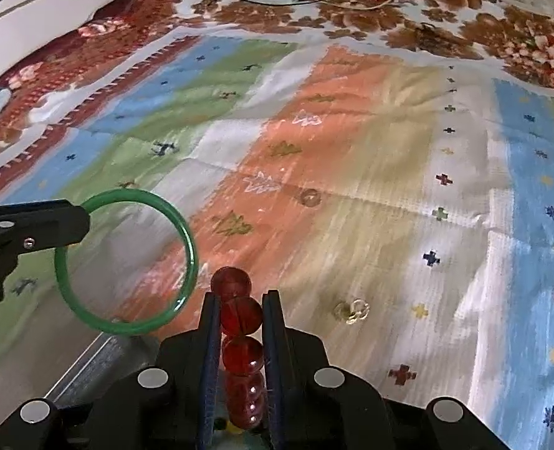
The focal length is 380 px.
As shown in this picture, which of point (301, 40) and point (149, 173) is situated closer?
point (149, 173)

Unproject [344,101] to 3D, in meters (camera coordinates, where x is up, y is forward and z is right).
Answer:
(0.176, 0.525, 0.099)

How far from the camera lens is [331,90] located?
551 mm

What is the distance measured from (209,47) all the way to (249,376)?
734mm

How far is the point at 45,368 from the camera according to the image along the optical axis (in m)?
0.252

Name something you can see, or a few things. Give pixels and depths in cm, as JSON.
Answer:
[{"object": "tray", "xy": [124, 356], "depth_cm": 23.1}]

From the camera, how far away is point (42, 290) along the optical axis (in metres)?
0.303

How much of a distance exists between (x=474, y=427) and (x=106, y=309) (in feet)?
0.981

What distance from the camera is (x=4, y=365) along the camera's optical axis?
0.249 metres

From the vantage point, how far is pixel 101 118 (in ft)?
1.775

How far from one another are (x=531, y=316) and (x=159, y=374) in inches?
12.61

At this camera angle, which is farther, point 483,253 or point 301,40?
point 301,40

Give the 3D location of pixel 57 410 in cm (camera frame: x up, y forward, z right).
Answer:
(-3.9, 6.2, -4.4)

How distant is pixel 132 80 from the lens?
2.078 ft

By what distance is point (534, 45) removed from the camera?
25.50 inches

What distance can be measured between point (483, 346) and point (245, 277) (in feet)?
0.764

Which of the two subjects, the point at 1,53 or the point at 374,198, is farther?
the point at 1,53

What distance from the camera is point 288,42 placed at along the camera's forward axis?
69.8cm
